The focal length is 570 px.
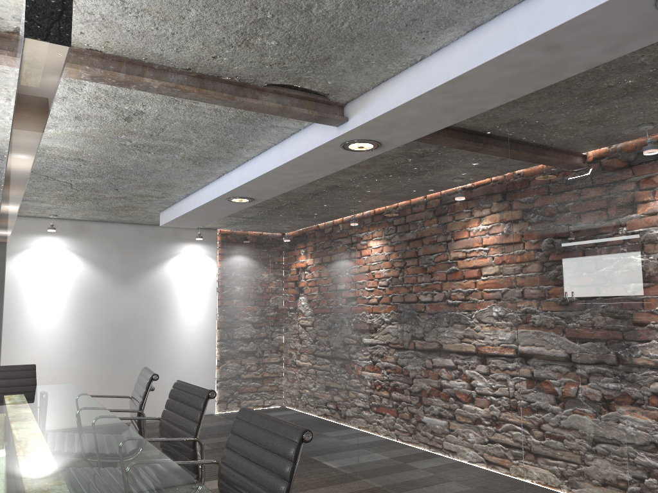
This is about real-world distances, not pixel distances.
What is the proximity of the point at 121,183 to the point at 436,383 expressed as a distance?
2752mm

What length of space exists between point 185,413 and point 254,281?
3274 mm

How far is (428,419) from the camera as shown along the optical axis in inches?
135

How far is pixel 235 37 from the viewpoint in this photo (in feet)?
6.71

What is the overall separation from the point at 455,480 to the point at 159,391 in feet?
13.2

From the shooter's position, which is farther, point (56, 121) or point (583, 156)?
point (56, 121)

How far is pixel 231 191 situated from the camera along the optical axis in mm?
4021

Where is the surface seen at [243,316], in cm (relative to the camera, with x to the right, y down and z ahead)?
(-89, 73, 598)

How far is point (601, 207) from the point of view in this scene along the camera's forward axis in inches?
99.7

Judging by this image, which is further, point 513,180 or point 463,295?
point 463,295

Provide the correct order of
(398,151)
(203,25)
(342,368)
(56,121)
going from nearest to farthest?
(203,25), (56,121), (398,151), (342,368)

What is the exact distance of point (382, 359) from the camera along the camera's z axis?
12.7 ft

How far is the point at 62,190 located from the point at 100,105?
2147 millimetres

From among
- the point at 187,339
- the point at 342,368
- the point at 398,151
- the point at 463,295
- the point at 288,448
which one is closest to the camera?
the point at 288,448

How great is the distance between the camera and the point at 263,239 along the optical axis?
564cm

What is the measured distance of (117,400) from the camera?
604cm

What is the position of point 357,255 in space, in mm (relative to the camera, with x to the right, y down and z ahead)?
(210, 64, 4189)

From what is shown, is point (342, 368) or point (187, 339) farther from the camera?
point (187, 339)

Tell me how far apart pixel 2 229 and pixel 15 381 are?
1.15m

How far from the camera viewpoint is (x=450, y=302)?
3.33 meters

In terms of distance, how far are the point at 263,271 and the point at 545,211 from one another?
3330mm

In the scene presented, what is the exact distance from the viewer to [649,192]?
2349mm

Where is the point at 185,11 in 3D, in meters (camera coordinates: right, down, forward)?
(-0.47, -0.77, 1.86)
